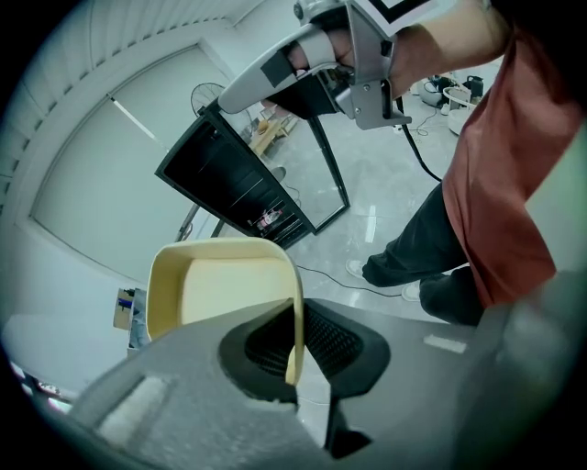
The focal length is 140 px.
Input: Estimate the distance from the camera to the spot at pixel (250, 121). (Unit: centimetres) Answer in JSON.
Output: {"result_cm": 46.5}
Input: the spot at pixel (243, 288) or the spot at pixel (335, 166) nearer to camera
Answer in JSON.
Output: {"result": "spot at pixel (243, 288)"}
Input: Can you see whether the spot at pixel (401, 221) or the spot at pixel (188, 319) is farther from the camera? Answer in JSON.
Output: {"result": "spot at pixel (401, 221)"}
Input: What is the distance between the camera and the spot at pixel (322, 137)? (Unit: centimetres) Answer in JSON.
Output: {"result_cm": 59.7}
